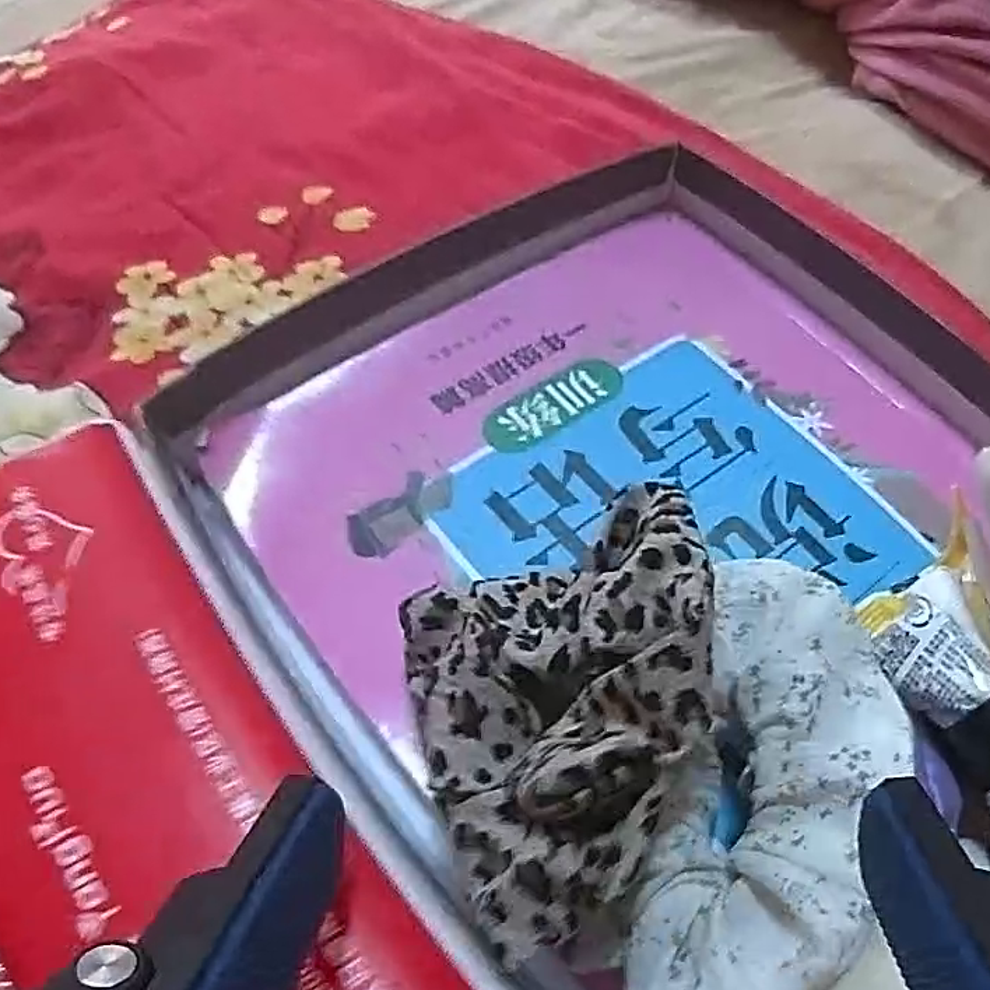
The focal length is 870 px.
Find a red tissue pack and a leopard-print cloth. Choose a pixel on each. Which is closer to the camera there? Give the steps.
Red tissue pack: at (108, 748), depth ≈ 12.8 cm
Leopard-print cloth: at (558, 691), depth ≈ 18.0 cm
Depths: 12.8 < 18.0
Answer: red tissue pack
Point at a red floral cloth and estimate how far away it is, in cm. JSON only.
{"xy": [139, 186], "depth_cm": 34.0}
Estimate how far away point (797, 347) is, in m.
0.296
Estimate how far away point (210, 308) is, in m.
0.300
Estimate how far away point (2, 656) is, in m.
0.133
